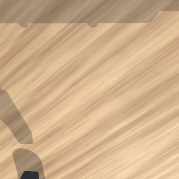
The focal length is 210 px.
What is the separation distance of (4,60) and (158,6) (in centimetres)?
10.1

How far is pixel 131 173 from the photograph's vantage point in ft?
0.540

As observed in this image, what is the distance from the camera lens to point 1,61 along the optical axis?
13.9 cm

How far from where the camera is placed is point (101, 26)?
12.7 centimetres

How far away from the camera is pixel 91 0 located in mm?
122

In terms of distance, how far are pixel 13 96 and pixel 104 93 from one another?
0.204ft

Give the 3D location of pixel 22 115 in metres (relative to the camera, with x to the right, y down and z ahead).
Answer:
(-0.048, 0.018, 0.152)

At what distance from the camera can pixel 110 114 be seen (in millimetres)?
147

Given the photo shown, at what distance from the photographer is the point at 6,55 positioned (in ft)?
0.451

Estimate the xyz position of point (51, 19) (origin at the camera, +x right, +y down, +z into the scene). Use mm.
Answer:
(-23, -42, 128)

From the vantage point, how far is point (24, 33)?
0.132 meters

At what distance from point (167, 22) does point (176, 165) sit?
106 mm

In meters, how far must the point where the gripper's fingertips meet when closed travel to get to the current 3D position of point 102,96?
0.057

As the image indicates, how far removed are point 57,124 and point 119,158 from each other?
53 mm

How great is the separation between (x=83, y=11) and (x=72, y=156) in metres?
0.105

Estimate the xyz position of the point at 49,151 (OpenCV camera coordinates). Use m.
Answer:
(-0.030, 0.047, 0.162)

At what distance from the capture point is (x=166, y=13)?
12.2cm

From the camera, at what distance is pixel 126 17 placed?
12.4 centimetres

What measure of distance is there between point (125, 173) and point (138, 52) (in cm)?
9.5
